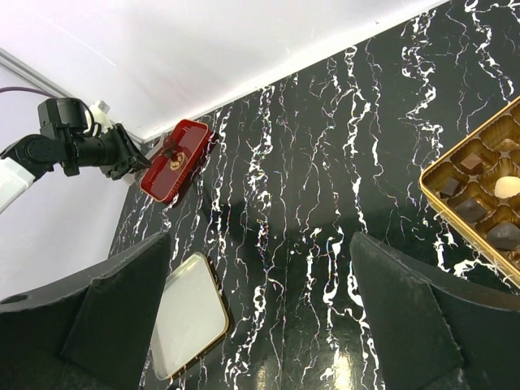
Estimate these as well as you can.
> Give the distance from the end effector fingertips to the gold compartmented box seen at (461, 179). Roughly is fine.
0.37 m
> In order to align with the chocolate seen at (504, 236), should the arm translate left or right?
right
> How far forward is the chocolate seen at (504, 236), measured from the fingertips along where the gripper points? Roughly is fine.
0.11 m
